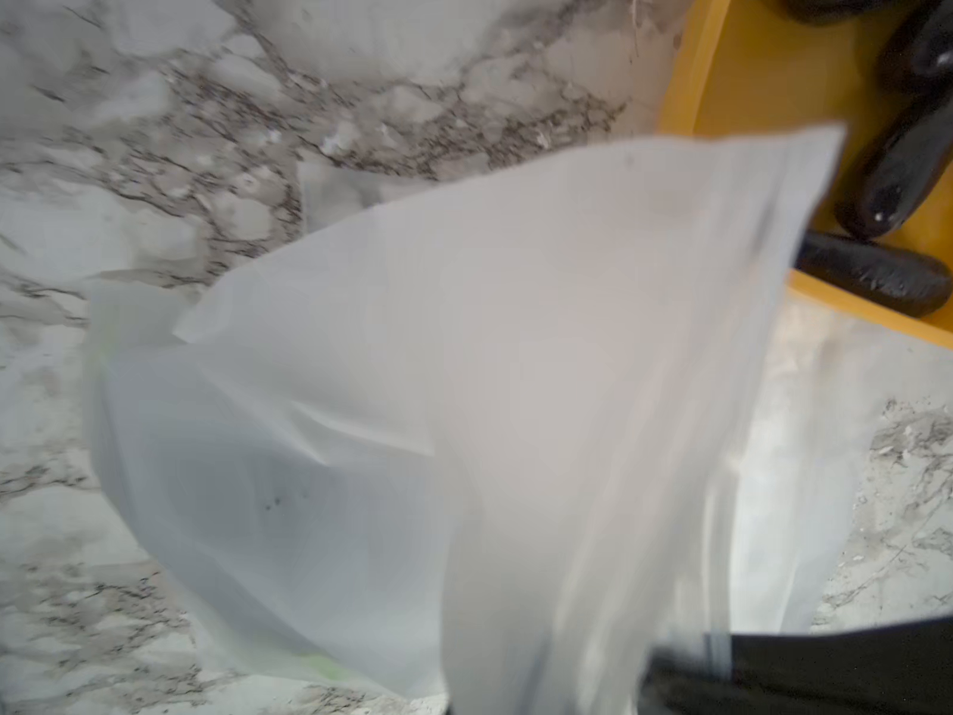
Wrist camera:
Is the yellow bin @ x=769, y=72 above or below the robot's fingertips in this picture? Above.
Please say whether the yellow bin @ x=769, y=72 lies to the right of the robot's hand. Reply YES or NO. YES.
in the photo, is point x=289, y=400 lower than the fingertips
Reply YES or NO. NO.
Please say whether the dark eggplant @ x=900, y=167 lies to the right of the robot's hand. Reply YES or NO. YES.
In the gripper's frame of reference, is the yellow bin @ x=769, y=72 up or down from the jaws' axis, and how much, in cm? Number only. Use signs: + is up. 12.7
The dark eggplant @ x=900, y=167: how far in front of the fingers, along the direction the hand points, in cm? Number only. 19.7
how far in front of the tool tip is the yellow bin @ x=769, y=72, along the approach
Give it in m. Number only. 0.238
